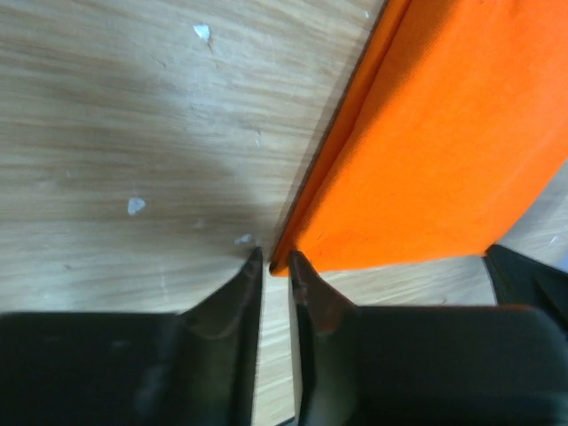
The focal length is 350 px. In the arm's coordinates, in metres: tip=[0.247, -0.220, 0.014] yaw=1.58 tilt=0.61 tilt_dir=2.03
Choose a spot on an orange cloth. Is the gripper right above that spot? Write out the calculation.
Orange cloth: at (446, 141)
Going straight down, the gripper lands at: (269, 249)
Offset right in the picture ~ 0.092 m
Offset up in the picture ~ 0.034 m
Picture right, in the arm's axes = (cos(yaw), sin(yaw)) = (cos(1.58), sin(1.58)) = (-0.009, 1.000)
Picture up, in the arm's axes = (-sin(yaw), cos(yaw)) = (-1.000, -0.009)
Move = offset right * picture right + offset up * picture up = 0.092 * (-0.009, 1.000) + 0.034 * (-1.000, -0.009) = (-0.035, 0.092) m
New position = tip + move = (0.247, -0.220) + (-0.035, 0.092) = (0.212, -0.128) m
Distance to move = sqrt((-0.035)**2 + 0.092**2) = 0.098 m
Lined up (within 0.02 m)? 0.098 >= 0.02, so no
